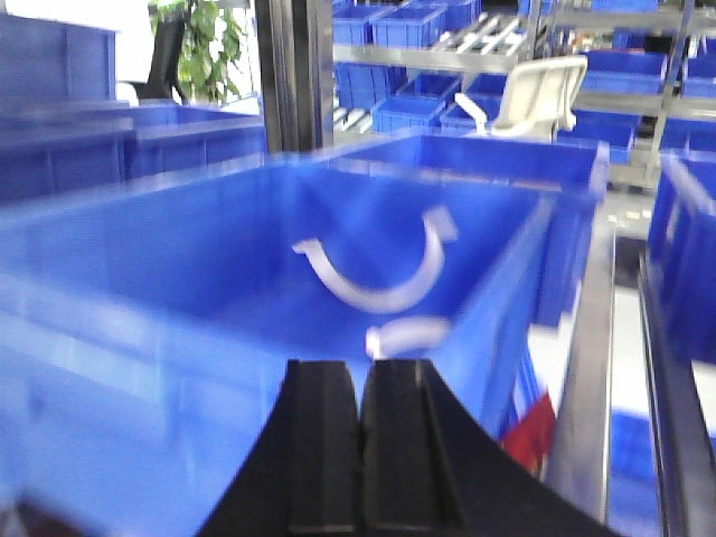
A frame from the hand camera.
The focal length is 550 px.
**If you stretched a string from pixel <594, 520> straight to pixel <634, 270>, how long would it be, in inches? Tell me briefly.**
The distance is about 40.0 inches.

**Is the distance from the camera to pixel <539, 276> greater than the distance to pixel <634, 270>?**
Nope

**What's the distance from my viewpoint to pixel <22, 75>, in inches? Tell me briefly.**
It's about 41.1 inches away.

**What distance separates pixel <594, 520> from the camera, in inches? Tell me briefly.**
The depth is 2.7 inches.

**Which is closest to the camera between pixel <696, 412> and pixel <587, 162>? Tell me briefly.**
Pixel <696, 412> is nearer.

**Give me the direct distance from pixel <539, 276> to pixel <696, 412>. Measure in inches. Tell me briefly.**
I get 7.2 inches.

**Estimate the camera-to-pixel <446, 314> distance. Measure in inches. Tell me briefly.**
About 24.2 inches from the camera.

